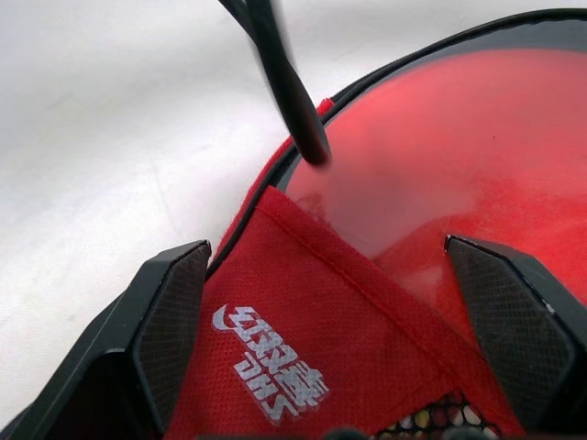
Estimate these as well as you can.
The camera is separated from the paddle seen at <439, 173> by 120 millimetres.
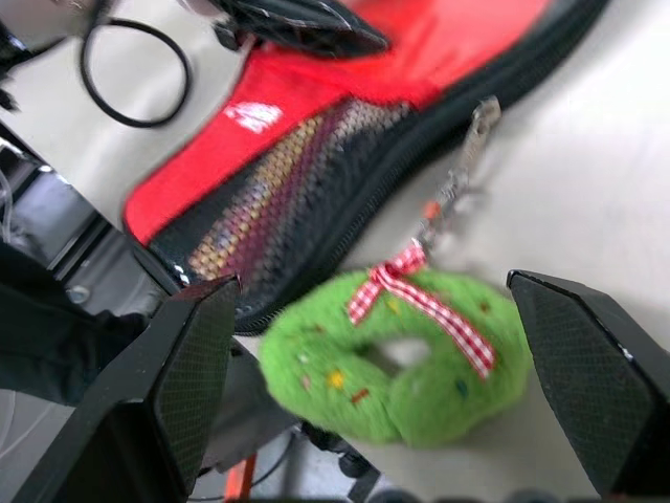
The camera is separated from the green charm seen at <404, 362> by 136 millimetres.
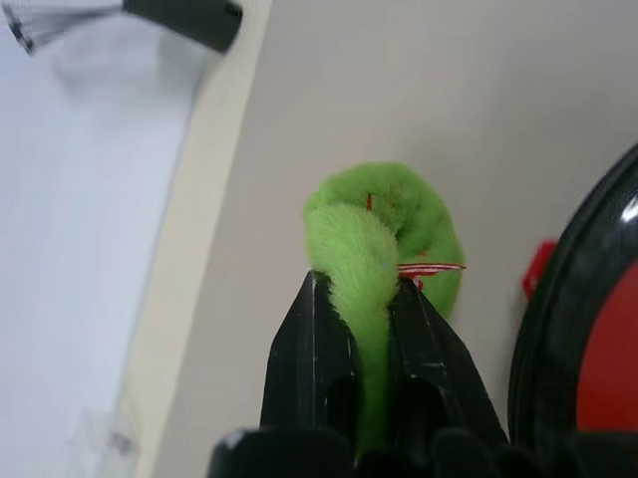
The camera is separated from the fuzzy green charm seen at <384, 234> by 78 millimetres.
